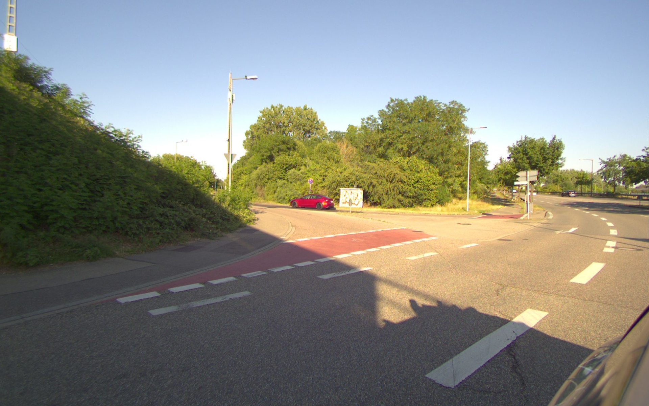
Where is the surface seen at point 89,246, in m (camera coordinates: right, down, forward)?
(-4.98, 0.99, 7.23)

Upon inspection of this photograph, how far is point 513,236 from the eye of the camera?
44.6 feet

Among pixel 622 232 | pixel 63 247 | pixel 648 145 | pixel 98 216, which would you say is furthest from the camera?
pixel 648 145

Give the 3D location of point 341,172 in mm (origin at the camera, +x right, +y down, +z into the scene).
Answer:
(2543, -2985, 39387)

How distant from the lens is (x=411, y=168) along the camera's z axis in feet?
121

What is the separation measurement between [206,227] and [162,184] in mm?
2655

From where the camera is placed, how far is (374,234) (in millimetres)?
12748

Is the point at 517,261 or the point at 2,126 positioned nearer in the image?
the point at 517,261

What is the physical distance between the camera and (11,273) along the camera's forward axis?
227 inches

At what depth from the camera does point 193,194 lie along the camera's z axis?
13336mm

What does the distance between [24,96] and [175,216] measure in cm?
580

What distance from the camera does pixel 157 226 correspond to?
374 inches

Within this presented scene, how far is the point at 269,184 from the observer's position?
43.8 meters

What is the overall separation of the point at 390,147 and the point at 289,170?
1457cm

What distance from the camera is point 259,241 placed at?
34.8 ft

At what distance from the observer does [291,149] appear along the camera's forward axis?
51.5m

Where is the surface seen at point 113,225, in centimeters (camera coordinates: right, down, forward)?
(-495, 62, 803)

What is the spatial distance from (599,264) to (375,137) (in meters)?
45.4

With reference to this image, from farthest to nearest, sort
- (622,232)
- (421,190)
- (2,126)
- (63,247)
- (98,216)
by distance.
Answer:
1. (421,190)
2. (622,232)
3. (2,126)
4. (98,216)
5. (63,247)

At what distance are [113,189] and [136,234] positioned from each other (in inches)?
60.3

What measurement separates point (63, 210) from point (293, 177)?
36.7m

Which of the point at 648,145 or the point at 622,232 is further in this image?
the point at 648,145

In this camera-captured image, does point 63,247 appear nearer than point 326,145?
Yes
